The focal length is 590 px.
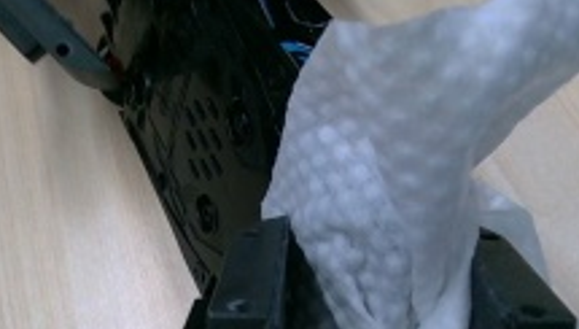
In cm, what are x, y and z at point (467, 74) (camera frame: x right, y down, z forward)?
(2.1, -1.1, 7.0)

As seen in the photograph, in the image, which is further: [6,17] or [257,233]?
[6,17]

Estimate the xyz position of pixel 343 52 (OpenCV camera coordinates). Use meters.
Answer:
(0.007, -0.015, 0.080)

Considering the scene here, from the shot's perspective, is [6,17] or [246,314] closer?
[246,314]

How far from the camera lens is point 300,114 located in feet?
0.29

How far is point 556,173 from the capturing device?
15.8 centimetres

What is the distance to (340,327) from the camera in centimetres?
8.6

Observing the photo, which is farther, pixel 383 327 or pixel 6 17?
pixel 6 17

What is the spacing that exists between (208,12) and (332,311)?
7.3 centimetres

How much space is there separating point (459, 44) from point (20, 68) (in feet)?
0.64

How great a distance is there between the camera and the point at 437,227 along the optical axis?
7.9 centimetres

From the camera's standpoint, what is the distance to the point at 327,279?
0.09 meters

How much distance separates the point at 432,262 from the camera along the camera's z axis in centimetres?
8.1

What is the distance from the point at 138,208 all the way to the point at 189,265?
2.9cm

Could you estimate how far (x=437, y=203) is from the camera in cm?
7.8

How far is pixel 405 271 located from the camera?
8.2cm

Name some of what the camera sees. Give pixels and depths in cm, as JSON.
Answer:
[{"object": "white wipe", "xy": [410, 171], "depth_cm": 7.8}]

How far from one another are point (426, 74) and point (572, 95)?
0.12 meters
